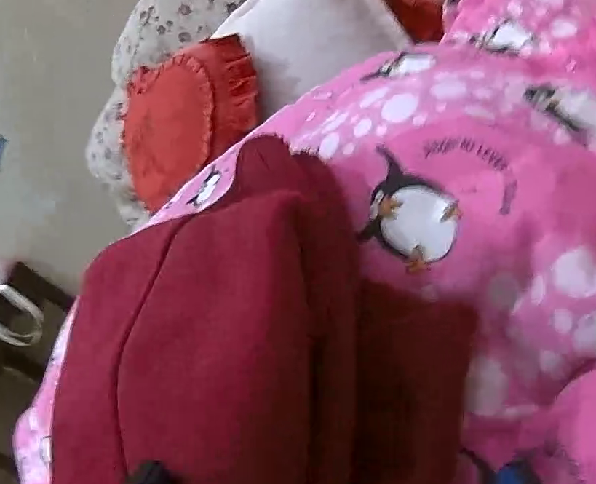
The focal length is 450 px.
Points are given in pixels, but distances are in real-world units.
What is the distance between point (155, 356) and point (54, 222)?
171.0cm

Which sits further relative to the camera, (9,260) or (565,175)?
(9,260)

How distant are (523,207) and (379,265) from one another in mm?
59

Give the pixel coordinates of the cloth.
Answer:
[236, 354]

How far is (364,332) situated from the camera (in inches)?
5.93

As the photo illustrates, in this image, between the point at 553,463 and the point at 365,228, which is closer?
the point at 553,463

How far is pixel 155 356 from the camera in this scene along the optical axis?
13.0 centimetres

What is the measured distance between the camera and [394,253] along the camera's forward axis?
16.6 cm

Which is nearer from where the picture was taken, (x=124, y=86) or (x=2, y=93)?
(x=124, y=86)

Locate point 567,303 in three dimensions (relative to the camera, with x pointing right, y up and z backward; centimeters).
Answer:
(7.9, -1.5, -11.5)

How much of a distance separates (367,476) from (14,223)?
1891 mm

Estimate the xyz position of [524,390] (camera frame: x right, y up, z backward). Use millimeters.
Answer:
(76, -47, -131)

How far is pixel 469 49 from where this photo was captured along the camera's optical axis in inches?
10.31

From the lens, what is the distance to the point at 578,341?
112mm

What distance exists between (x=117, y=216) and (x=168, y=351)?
1.552 m

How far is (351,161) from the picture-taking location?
19.7 cm

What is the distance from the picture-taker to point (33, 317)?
1662mm

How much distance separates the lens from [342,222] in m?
0.177
